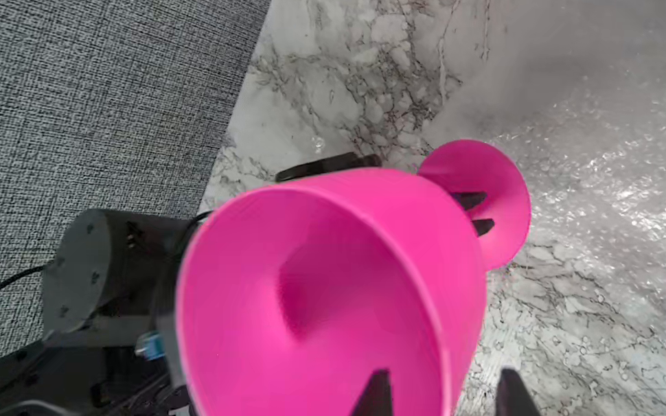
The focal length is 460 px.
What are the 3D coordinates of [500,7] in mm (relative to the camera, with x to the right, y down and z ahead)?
(166, -187, 417)

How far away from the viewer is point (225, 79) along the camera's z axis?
80.0 centimetres

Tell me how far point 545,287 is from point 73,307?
31.5 centimetres

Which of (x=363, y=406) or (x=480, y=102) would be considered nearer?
(x=363, y=406)

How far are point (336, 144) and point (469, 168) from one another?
32.9cm

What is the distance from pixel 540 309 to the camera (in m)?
0.372

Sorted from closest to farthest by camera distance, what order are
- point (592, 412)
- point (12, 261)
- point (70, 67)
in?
point (592, 412), point (70, 67), point (12, 261)

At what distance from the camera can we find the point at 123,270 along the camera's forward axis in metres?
0.266

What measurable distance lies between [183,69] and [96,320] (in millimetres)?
568

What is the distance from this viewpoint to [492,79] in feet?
1.375

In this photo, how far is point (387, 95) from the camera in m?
0.523

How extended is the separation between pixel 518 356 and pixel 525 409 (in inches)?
13.43

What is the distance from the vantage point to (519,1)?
40.1cm

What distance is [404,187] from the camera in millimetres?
158

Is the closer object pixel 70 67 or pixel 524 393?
pixel 524 393

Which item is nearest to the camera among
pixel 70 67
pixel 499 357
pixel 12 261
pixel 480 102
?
pixel 499 357

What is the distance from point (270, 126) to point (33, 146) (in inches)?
11.74

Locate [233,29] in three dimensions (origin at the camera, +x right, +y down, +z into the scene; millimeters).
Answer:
(-152, -270, 771)

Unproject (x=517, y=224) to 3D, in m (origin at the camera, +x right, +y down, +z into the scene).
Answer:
(0.111, 0.010, 0.264)

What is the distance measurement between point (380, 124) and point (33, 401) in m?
0.350

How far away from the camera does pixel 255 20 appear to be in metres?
0.786

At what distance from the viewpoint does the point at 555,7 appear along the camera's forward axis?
1.223ft

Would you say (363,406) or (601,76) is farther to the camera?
(601,76)
